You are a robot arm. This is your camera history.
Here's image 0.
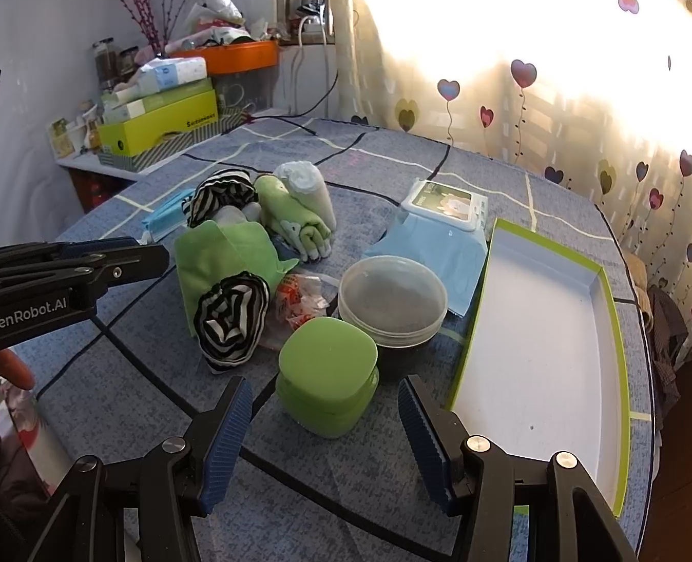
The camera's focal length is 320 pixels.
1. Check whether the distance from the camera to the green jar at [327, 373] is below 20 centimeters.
Yes
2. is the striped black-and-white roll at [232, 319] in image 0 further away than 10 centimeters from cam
Yes
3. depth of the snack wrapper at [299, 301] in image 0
22.6 centimeters
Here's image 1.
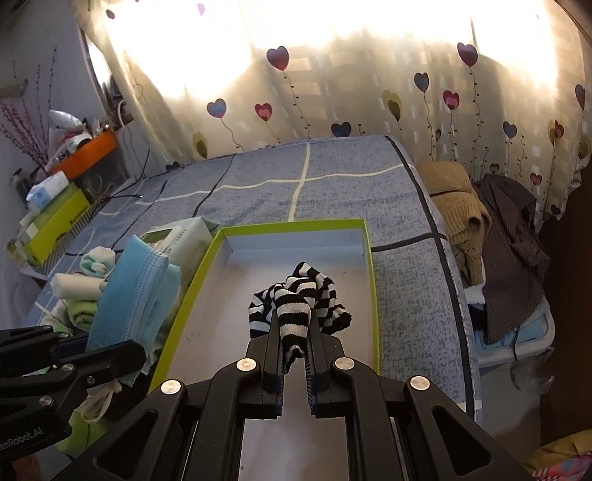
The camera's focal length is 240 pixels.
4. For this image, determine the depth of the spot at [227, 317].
20.8 centimeters
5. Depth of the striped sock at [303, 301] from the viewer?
10.4 centimeters
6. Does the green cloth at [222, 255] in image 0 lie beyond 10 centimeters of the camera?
Yes
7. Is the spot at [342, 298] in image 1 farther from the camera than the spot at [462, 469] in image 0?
Yes
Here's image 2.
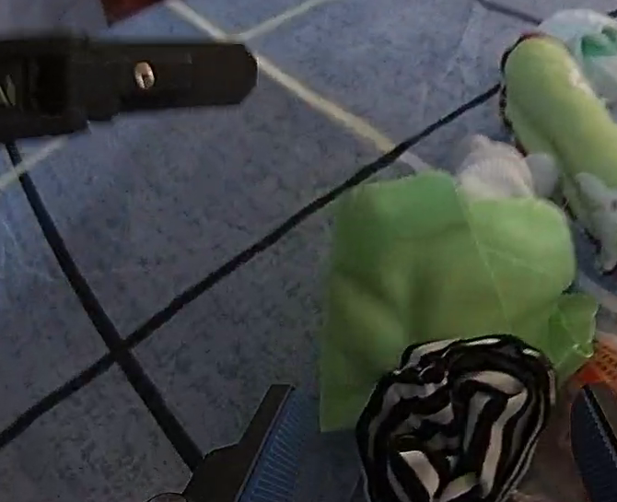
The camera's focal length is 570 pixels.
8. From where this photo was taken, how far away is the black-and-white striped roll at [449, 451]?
15.0 centimeters
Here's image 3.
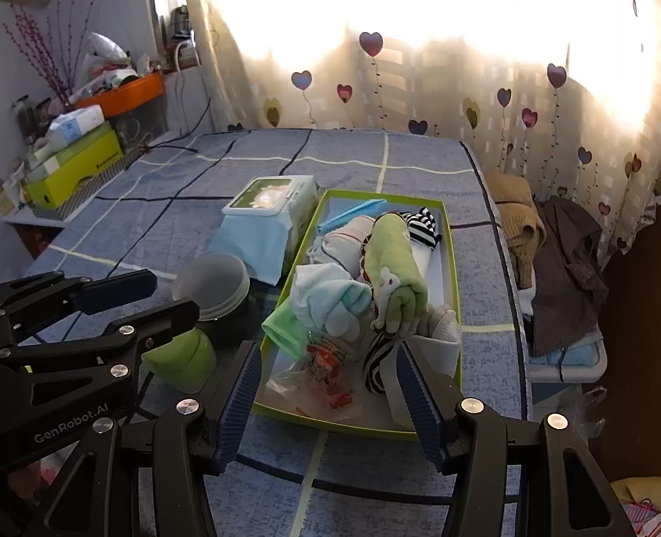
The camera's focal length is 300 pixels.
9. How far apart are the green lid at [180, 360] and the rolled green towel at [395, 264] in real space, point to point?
17.1 centimeters
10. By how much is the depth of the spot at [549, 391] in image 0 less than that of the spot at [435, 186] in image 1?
20.0 centimeters
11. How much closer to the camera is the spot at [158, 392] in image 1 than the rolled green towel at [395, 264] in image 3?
14.6 centimeters
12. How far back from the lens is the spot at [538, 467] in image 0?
6.3 centimeters
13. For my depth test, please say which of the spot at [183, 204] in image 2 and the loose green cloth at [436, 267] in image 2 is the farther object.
The spot at [183, 204] in image 2
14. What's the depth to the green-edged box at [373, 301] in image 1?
16.0 centimeters
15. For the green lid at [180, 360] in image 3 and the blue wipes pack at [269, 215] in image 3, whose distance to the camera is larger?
The blue wipes pack
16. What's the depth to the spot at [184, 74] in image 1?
45.5 centimeters
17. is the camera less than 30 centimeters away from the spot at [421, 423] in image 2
Yes
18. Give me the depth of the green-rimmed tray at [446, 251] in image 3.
30.8 centimeters
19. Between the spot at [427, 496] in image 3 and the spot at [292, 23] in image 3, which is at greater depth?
The spot at [292, 23] in image 3
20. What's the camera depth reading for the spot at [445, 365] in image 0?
22.2 centimeters
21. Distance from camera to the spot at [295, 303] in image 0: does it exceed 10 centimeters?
Yes
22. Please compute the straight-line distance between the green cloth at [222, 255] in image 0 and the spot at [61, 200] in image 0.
113.2 centimeters
